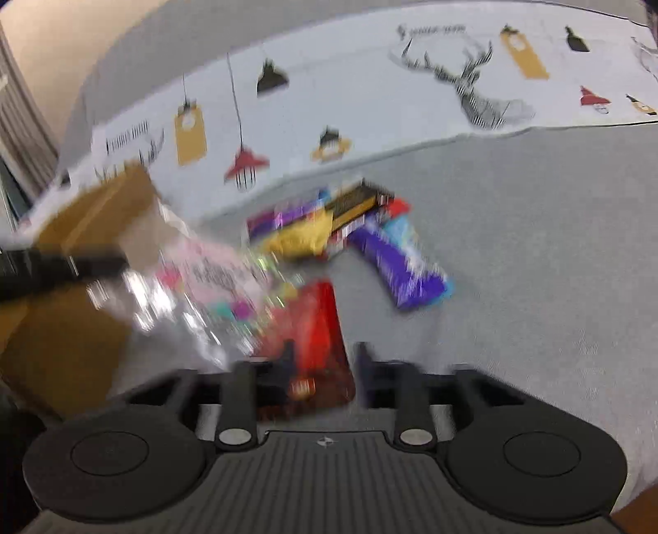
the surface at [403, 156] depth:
0.357 m
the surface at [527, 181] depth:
0.259 m
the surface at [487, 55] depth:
0.359 m
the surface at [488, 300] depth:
0.193 m
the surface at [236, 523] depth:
0.034 m
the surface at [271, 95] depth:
0.436 m
